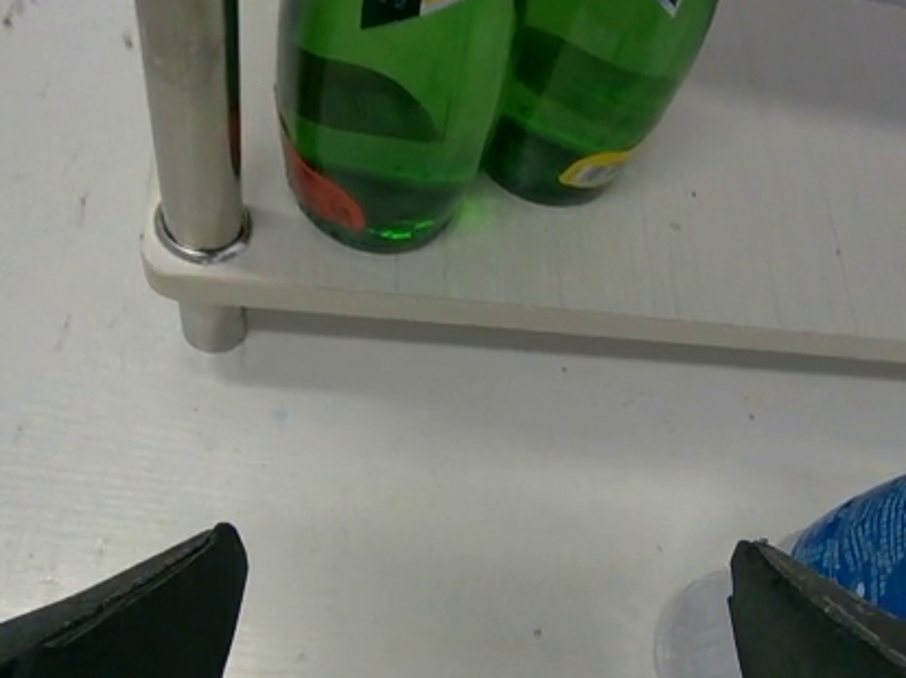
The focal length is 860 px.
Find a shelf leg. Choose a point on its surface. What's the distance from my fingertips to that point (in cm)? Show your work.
Where the fingertips would meet: at (483, 556), depth ~ 14.9 cm
Shelf leg: at (217, 329), depth ~ 32.3 cm
Forward = object depth - fingertip depth = 32.3 - 14.9 = 17.4 cm
Right of the fingertips ~ -10.7 cm
Down from the fingertips ~ -6.5 cm
Straight-line distance = sqrt(forward**2 + right**2 + down**2) = sqrt(17.4**2 + (-10.7)**2 + (-6.5)**2) = 21.4 cm
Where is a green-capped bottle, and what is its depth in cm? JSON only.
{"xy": [397, 22], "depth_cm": 20.8}
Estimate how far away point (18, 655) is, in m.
0.09
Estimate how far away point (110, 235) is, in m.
0.34
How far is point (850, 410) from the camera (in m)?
0.41
